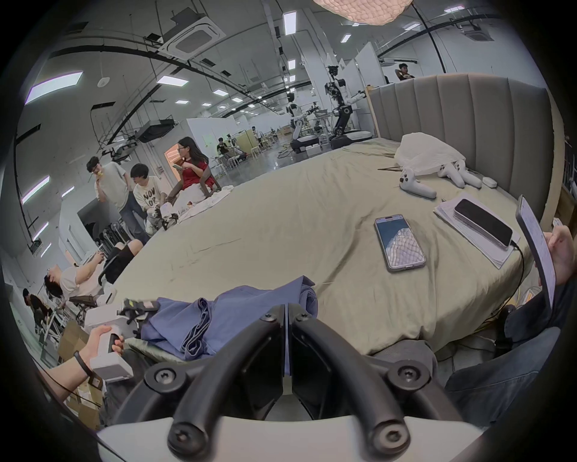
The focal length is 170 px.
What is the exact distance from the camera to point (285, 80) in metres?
5.352

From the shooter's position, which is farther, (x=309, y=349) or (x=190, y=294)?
(x=190, y=294)

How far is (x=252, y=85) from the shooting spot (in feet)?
18.144

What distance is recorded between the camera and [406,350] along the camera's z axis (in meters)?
0.149

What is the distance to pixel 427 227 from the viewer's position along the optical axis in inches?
11.21

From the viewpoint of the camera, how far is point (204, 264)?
483mm

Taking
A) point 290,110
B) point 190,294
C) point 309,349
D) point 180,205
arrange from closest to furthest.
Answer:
point 309,349 < point 190,294 < point 180,205 < point 290,110

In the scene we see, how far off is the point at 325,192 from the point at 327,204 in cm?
8.8

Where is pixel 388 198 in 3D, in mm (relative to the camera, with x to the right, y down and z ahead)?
(275, -90, 418)

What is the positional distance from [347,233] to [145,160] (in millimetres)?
8642

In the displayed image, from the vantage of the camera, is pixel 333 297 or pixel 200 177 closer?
pixel 333 297

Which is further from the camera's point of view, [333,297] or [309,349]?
[333,297]

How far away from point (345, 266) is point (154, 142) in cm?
900.7

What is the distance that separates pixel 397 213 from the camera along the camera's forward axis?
361mm

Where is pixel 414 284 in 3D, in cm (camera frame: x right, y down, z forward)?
(20.1, 8.4, 21.7)

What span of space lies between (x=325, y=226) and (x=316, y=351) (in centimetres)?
37.9

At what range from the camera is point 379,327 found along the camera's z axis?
0.193 m

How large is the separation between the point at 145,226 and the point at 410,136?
242.4 centimetres

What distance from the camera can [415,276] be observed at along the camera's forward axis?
0.227 m

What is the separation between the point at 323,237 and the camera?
0.394 metres

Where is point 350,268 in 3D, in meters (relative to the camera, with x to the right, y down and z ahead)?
(0.113, 0.068, 0.297)

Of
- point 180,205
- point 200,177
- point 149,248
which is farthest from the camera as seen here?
point 200,177

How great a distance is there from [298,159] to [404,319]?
3761mm
